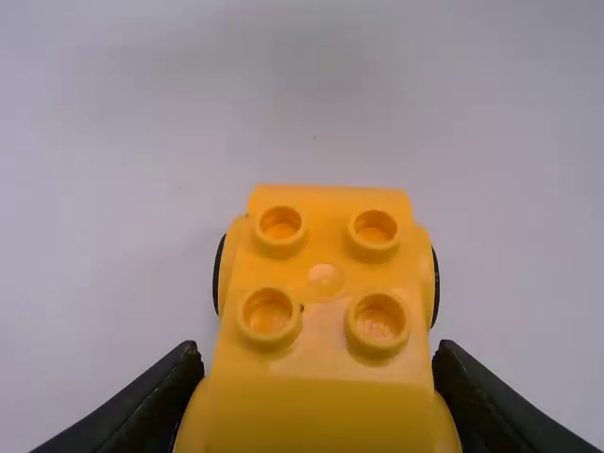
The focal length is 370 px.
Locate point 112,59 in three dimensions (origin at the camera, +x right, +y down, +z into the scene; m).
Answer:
(-0.112, -0.096, 0.206)

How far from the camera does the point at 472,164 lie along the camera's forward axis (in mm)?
159

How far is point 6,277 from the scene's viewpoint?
124 mm

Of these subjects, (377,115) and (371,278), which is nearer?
(371,278)

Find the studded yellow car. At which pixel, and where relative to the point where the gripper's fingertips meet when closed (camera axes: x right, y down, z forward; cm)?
(326, 322), offset (0.2, -2.0, -3.5)

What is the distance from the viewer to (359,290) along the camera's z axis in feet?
0.206

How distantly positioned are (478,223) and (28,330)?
0.519 ft

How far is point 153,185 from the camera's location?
150mm

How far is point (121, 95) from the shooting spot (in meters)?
0.187

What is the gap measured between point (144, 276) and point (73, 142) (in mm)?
85

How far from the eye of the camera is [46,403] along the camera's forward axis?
102 millimetres

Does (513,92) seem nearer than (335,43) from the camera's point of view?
Yes

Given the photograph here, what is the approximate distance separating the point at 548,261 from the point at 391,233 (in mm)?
94

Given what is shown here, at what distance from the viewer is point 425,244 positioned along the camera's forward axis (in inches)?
2.84

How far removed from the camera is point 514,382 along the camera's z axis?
0.106 metres

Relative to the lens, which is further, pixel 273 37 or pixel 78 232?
pixel 273 37

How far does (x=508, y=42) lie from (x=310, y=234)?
0.745 feet

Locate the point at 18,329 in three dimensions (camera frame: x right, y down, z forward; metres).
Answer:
(-0.091, 0.031, 0.114)
